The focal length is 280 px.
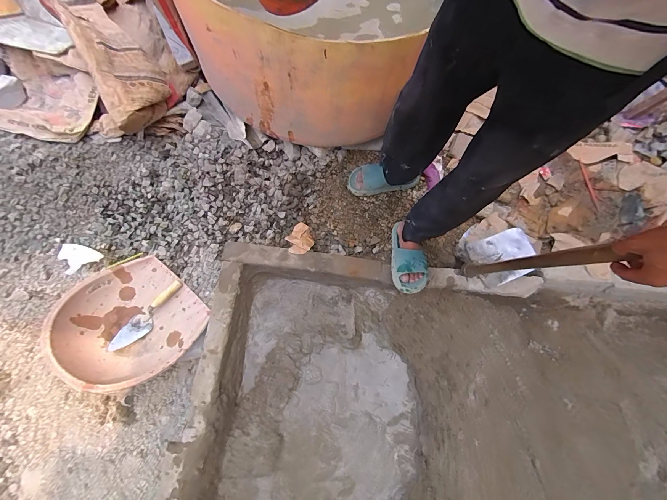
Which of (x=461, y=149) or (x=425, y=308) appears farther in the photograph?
(x=461, y=149)

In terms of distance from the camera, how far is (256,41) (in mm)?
713

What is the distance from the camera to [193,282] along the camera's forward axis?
113.6 cm

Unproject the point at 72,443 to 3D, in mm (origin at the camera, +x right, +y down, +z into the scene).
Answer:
(-873, 646, 941)

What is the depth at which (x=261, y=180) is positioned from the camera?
1.19 meters

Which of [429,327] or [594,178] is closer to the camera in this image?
[429,327]

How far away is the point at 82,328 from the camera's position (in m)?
0.99

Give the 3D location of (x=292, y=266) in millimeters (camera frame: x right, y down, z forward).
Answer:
(-157, 65, 1072)

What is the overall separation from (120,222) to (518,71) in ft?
4.60

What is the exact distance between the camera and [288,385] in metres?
1.02

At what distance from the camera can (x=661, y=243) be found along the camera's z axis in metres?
0.35

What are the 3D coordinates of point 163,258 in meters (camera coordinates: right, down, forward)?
(-0.697, 0.034, 1.157)

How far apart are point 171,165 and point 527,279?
1.48 m

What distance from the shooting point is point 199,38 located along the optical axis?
0.83m

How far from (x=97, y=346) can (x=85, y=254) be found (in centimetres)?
39.7

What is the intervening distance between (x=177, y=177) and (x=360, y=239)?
80.5 centimetres

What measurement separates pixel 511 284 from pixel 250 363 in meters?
1.04

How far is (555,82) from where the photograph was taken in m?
0.43

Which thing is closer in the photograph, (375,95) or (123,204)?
(375,95)

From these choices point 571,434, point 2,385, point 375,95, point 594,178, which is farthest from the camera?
point 594,178

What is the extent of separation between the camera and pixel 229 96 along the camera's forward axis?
3.491 ft

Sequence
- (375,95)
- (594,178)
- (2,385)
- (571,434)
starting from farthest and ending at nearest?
(594,178)
(571,434)
(2,385)
(375,95)

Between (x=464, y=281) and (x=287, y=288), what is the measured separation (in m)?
0.70
